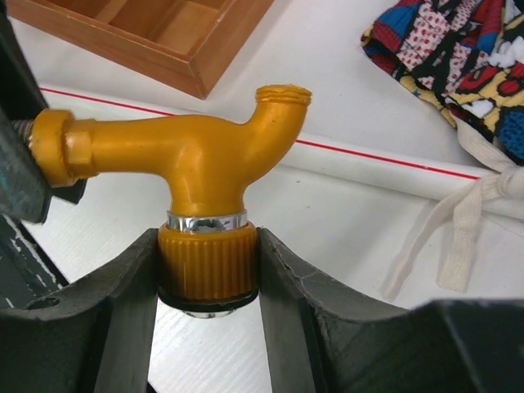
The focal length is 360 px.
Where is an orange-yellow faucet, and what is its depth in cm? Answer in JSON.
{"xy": [209, 154], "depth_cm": 11.4}
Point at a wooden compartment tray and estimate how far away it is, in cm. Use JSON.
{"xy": [173, 36], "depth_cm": 33.1}
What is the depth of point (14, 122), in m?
0.12
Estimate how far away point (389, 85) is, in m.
0.27
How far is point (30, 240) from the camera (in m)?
0.29
